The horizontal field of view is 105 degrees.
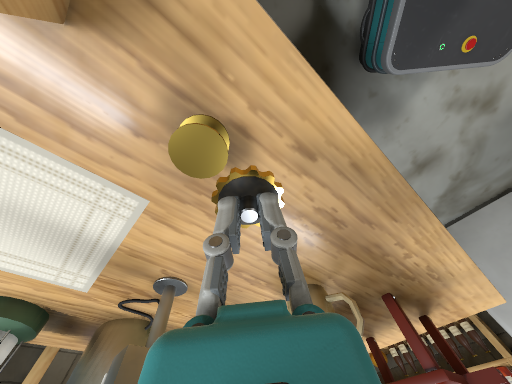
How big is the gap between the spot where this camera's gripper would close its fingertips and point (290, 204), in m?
0.157

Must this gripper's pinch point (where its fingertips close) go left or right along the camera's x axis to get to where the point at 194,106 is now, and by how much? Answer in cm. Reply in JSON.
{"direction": "left", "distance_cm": 5.5}

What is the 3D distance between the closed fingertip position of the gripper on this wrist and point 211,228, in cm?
17.8

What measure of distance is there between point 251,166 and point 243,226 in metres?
0.046

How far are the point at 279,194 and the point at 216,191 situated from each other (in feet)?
0.134

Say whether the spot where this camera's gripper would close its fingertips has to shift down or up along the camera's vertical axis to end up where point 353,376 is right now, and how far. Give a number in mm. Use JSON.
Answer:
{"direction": "down", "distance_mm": 26}

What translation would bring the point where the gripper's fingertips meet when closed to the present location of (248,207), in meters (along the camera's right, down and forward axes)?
(0.000, -0.005, -0.005)

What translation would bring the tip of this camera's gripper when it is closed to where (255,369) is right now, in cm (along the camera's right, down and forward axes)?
(0.4, 2.6, -7.5)

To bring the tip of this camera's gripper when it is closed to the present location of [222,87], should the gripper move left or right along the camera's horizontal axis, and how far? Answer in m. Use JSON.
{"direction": "left", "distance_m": 0.027}

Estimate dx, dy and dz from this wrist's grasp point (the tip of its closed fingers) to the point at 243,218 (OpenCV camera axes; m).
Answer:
(-0.004, 0.002, -0.002)

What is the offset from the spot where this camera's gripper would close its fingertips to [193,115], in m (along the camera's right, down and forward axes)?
(-0.057, -0.089, 0.072)

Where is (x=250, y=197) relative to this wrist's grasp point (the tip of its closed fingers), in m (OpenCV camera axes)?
(0.001, -0.011, 0.003)

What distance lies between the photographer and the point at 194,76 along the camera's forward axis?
0.574ft

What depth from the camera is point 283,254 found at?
0.085 metres

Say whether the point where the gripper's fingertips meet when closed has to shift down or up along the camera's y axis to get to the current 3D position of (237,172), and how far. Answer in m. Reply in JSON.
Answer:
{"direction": "up", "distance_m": 0.026}

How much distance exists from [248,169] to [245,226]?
4.5 centimetres

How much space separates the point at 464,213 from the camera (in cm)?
159.2

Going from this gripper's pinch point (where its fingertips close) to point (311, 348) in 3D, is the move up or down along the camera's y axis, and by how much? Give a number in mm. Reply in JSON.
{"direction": "down", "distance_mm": 23}

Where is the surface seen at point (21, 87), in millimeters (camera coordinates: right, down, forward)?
(-204, -91, 171)

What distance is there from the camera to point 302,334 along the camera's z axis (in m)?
0.049
